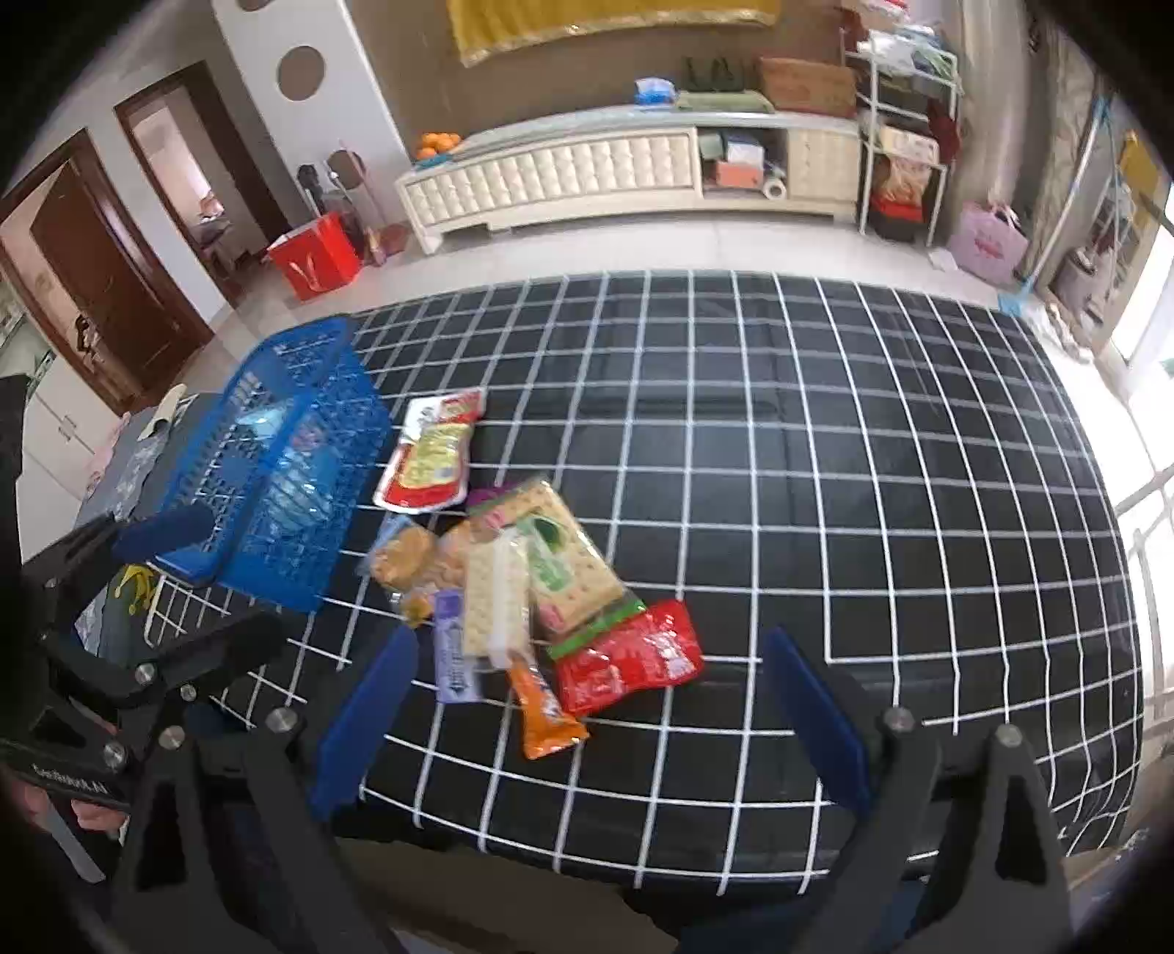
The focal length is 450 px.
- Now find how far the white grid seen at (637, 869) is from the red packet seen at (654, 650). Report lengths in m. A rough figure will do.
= 0.15
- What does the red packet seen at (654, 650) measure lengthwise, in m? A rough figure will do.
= 0.09
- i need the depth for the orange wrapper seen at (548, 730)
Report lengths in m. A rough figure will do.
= 0.24
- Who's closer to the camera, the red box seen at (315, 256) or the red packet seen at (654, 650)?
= red packet
